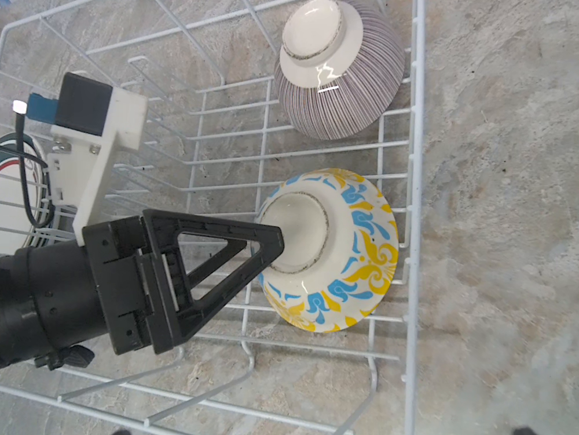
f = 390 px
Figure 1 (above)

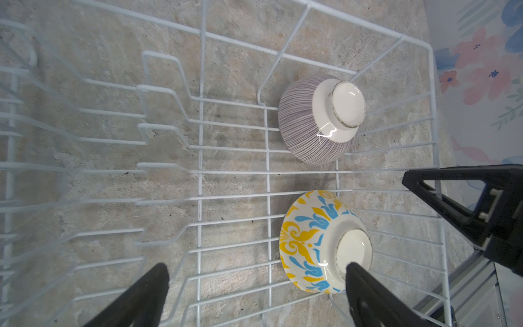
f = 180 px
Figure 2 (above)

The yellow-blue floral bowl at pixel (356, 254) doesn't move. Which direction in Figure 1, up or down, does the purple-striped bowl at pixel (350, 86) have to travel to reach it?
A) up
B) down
B
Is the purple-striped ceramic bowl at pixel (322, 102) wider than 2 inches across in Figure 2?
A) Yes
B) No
A
